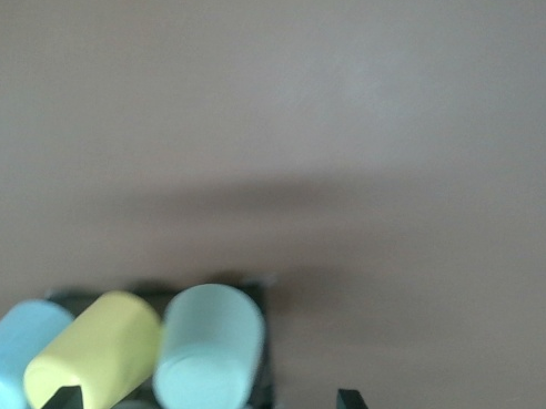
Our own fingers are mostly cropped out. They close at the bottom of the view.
> Is the gripper going to be short of the mint cup at pixel (210, 353) even after moving 5 centimetres in the direction it points? Yes or no?
yes
> Camera view: the yellow cup at pixel (97, 357) left or right of the gripper?
left
> What distance separates the yellow cup at pixel (97, 357) from the camera? Report lengths in centimeters. A rough figure will do. Don't use digits.
thirty centimetres
> sideways offset the mint cup at pixel (210, 353) vs gripper
Report lengths in centimeters. A rough figure will do. Don't use digits.
left by one centimetre
